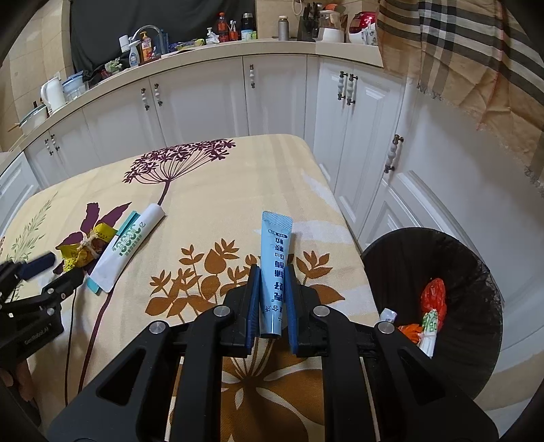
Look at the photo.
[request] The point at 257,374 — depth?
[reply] 9.6 cm
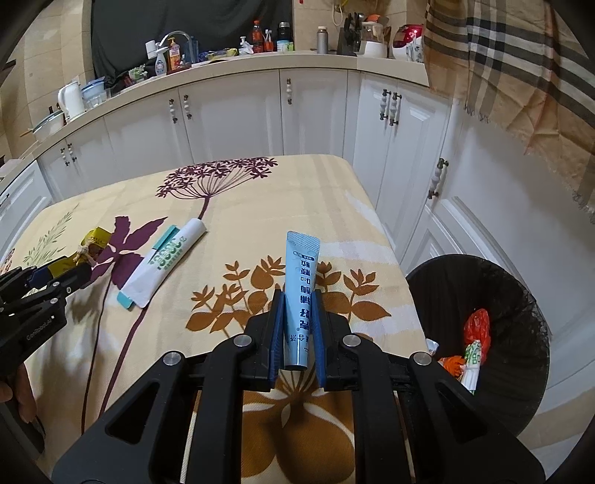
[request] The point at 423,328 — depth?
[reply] 27.8 cm
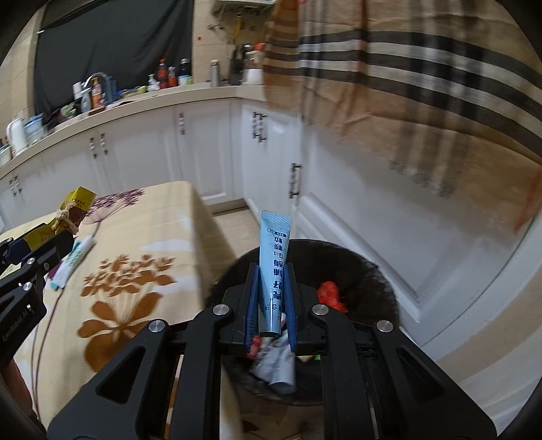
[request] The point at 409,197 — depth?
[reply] 29.5 cm
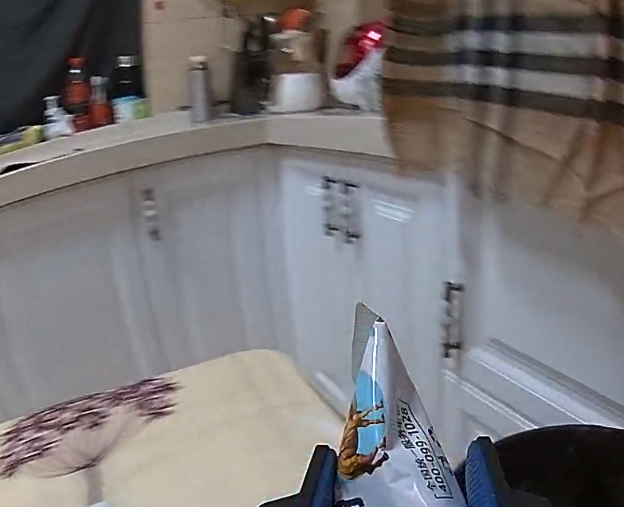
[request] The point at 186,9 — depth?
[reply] 145.0 cm
